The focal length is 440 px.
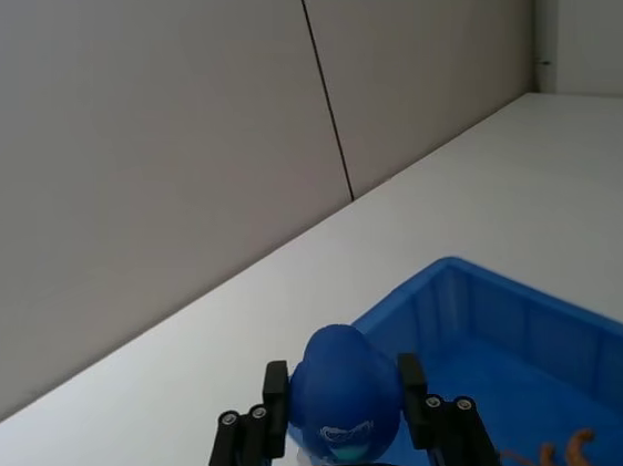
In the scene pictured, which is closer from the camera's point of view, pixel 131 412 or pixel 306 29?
pixel 131 412

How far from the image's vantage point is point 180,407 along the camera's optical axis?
367mm

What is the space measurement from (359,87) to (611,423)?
43.7 cm

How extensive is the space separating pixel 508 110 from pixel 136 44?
0.580 m

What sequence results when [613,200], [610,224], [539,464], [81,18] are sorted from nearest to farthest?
[539,464]
[81,18]
[610,224]
[613,200]

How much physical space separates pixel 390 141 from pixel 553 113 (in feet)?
0.883

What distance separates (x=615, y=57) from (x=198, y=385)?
2.339 feet

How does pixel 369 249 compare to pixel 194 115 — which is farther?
pixel 369 249

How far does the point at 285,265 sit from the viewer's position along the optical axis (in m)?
0.506

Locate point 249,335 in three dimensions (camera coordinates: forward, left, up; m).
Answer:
(0.419, 0.058, -0.098)

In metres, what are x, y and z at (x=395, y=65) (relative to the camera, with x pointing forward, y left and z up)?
(0.573, -0.111, 0.222)

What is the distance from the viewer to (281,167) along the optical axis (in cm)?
52.0

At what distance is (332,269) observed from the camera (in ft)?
1.557

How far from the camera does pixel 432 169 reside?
61.2 centimetres

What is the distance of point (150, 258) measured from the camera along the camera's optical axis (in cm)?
45.9

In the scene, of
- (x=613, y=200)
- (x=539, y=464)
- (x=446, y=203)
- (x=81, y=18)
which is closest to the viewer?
(x=539, y=464)

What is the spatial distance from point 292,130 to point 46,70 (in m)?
0.249

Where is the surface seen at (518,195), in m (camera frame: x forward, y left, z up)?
(0.500, -0.240, 0.044)

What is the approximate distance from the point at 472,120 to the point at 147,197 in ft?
1.705

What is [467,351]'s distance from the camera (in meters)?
0.339

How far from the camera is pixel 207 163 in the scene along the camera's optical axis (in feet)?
1.529

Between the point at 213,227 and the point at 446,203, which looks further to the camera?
the point at 446,203

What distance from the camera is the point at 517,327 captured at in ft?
0.986
